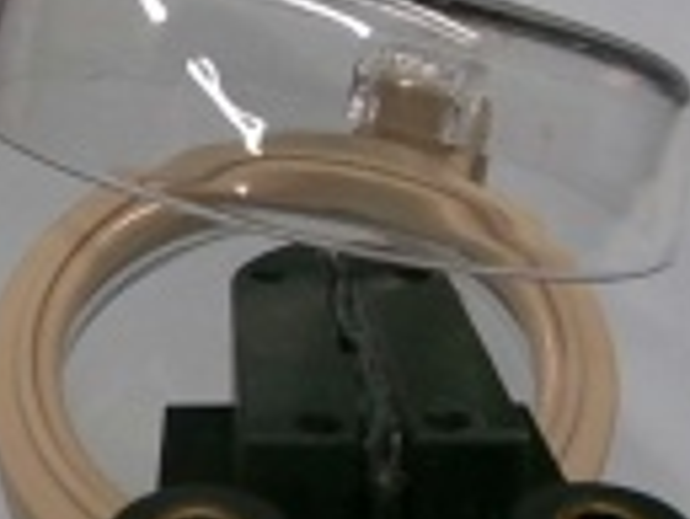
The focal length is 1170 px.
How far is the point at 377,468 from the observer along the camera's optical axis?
79mm

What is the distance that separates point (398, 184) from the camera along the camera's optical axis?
0.307 feet

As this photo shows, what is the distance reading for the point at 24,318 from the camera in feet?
0.485

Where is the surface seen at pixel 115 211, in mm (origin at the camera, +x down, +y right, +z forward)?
(-7, -33, 164)

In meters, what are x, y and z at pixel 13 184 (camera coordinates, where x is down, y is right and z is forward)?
(-0.019, -0.086, 0.293)

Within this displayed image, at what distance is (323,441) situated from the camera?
0.077 metres

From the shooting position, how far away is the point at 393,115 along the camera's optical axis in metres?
0.093

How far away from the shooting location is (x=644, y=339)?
0.893 ft

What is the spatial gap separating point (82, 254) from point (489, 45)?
83mm

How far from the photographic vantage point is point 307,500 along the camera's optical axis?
77mm

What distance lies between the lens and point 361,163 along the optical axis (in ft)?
0.307

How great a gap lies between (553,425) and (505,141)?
55mm

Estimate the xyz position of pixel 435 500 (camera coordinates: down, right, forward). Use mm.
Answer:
(15, 6, 75)

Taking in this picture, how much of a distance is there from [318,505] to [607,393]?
77 millimetres

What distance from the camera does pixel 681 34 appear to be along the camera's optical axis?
0.352 meters
